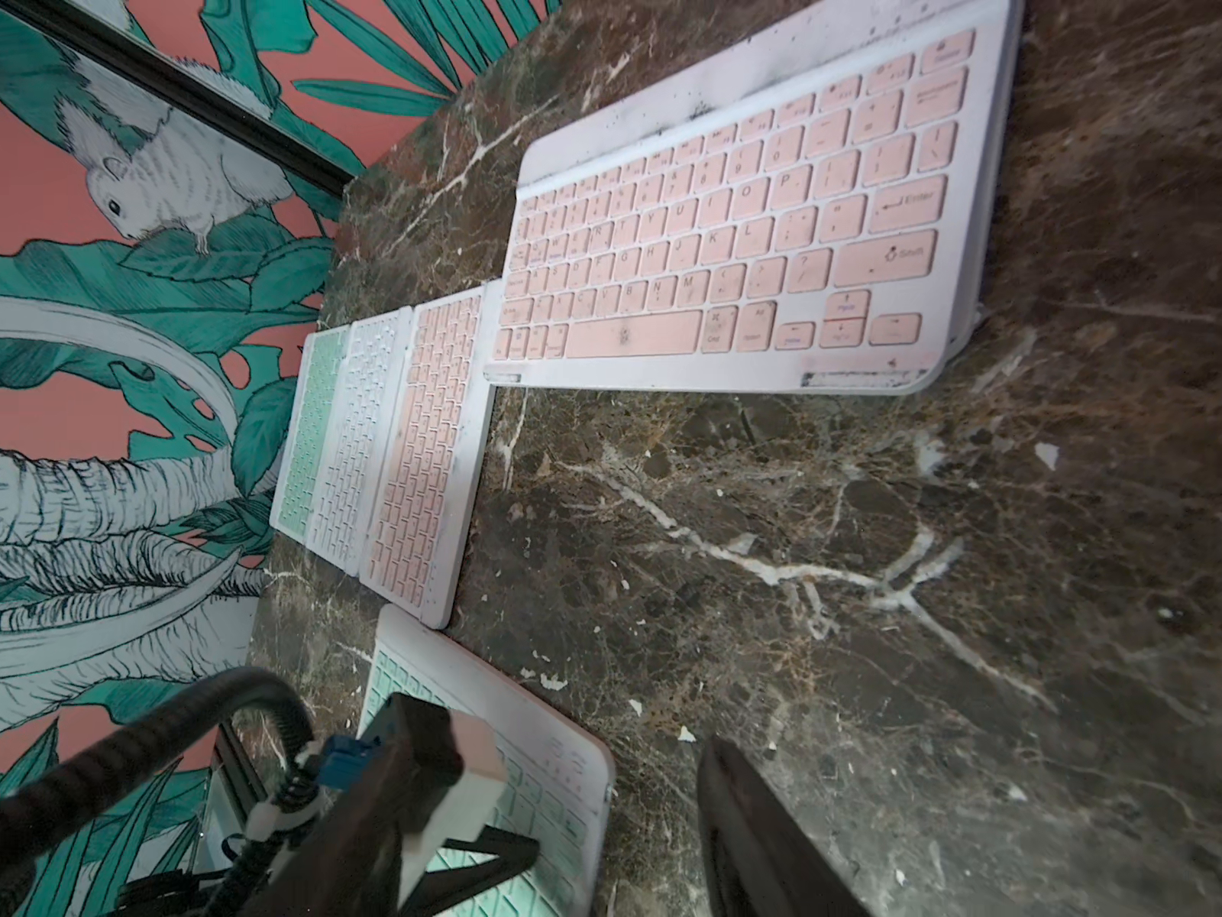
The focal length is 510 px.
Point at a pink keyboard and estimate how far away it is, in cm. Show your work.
Location: (758, 237)
Edges: (743, 100), (743, 390)
Size in the image = 390 - 100 = 290 px
Physical size ≈ 12.0 cm
Depth = focal length * physical size / size in the image = 510 * 12.0 / 290 = 21.1 cm
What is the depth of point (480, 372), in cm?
38.6
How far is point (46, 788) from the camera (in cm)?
9.4
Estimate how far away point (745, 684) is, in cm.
21.3
